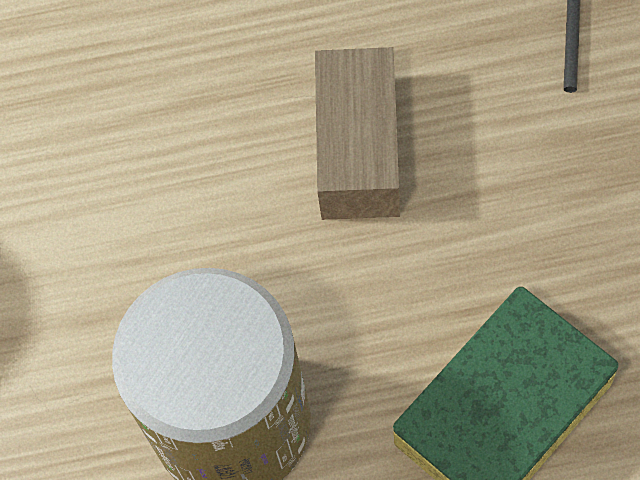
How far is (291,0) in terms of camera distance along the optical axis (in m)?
0.816

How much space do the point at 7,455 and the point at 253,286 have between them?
0.171 metres

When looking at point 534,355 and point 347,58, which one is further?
point 347,58

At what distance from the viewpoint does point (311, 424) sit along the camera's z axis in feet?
2.395

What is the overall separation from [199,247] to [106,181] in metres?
0.060

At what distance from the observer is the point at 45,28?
0.818 meters

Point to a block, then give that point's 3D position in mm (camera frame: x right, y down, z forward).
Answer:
(356, 133), at (17, -51, 747)

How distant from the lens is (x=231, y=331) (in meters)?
0.633

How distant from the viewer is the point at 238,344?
2.069 feet

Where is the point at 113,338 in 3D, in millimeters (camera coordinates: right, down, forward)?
(-99, 47, 752)

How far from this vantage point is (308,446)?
72.6 cm

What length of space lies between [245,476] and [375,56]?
216 mm

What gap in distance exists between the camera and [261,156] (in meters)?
0.783

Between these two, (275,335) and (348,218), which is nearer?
(275,335)

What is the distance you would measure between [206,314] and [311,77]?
20.2cm

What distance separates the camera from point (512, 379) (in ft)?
2.301

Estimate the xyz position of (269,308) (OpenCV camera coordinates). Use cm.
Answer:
(-2.0, 2.8, 63.5)

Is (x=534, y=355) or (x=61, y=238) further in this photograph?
(x=61, y=238)
